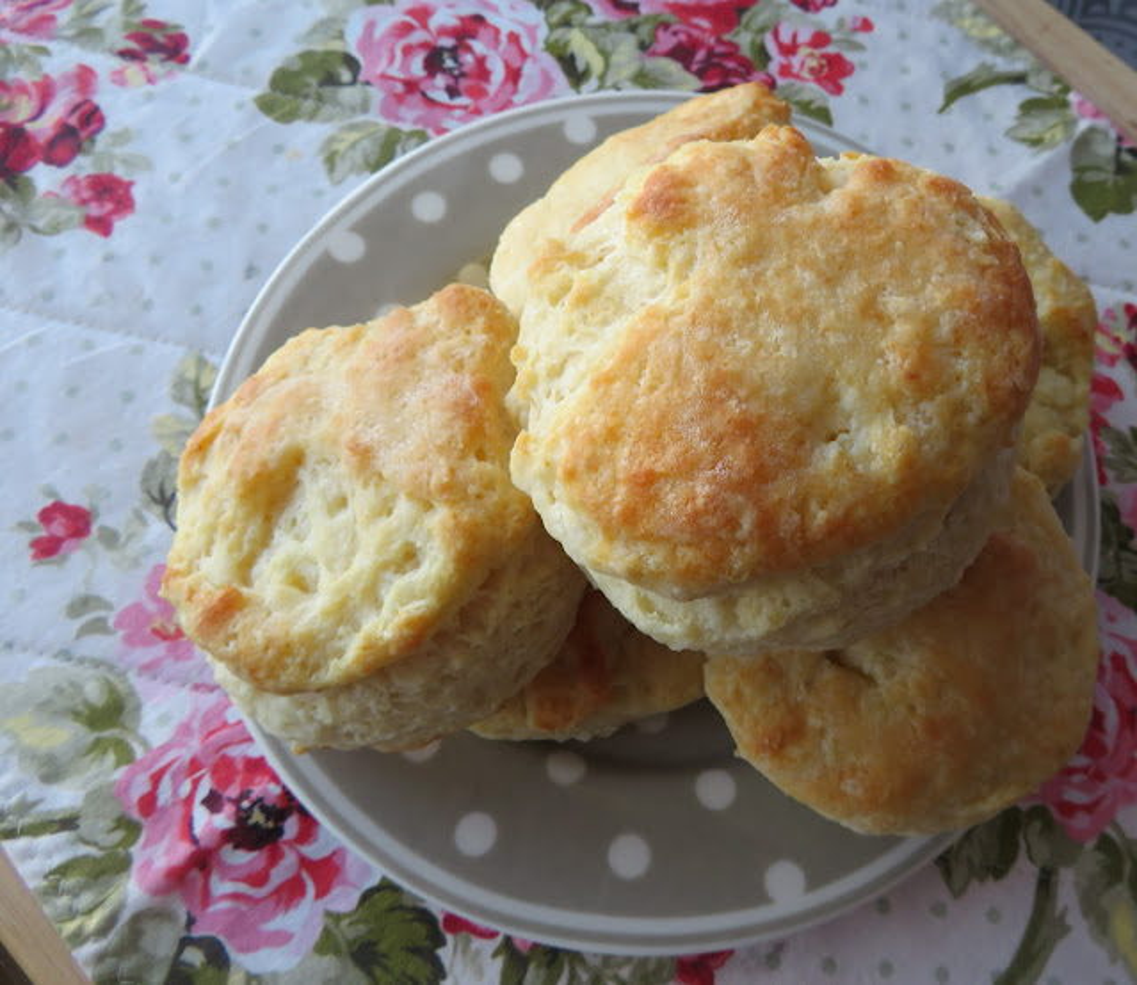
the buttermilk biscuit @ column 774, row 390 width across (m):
0.080
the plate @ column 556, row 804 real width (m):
0.168
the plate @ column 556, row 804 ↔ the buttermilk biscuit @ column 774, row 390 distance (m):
0.104
